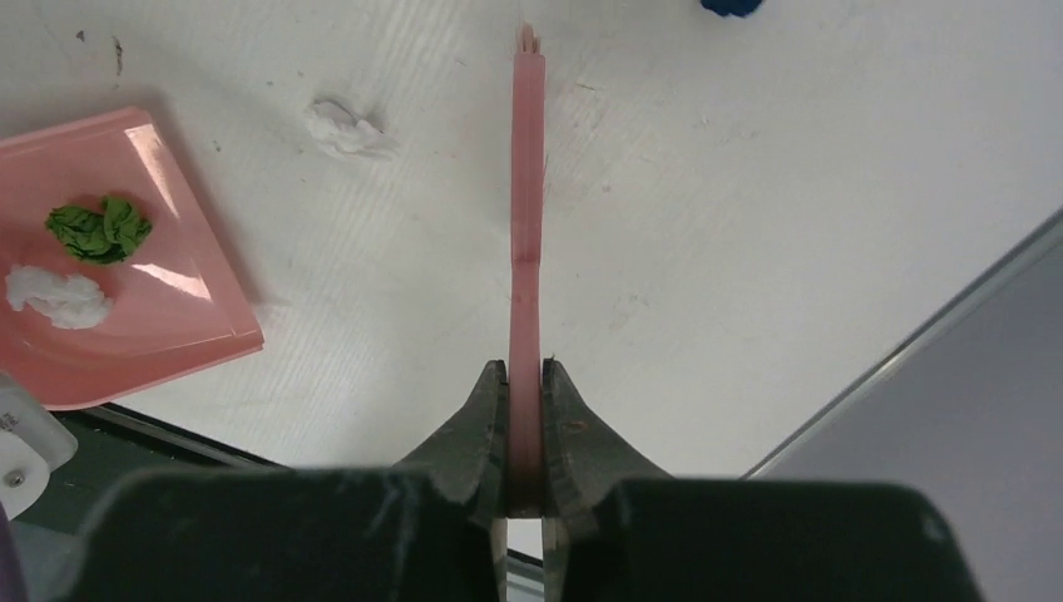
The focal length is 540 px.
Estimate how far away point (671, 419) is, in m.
0.403
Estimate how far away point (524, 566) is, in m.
0.500
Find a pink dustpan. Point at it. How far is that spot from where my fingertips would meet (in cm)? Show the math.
Where the fingertips would meet: pixel (527, 370), depth ≈ 14.9 cm
Pink dustpan: pixel (178, 326), depth ≈ 34.3 cm
Ahead = object depth − fingertip depth = 34.3 − 14.9 = 19.4 cm
Right of the fingertips ≈ -22.5 cm
Down from the fingertips ≈ -0.5 cm
Total distance = √(ahead² + right² + down²) = √(19.4² + (-22.5)² + (-0.5)²) = 29.7 cm
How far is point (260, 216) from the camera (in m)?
0.307
